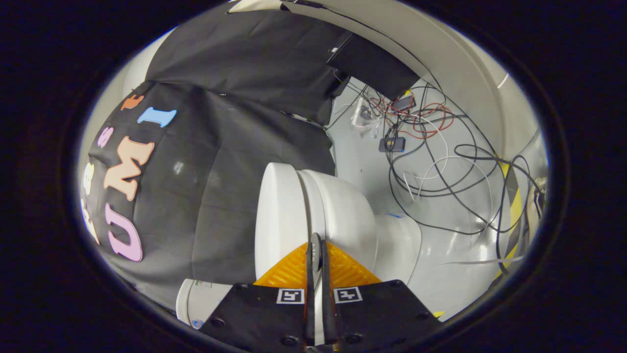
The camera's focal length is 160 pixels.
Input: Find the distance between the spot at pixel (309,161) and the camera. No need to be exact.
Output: 923 mm from the camera.
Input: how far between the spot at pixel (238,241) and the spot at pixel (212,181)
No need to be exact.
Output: About 323 mm, straight-line.
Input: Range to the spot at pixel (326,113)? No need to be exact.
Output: About 1024 mm.
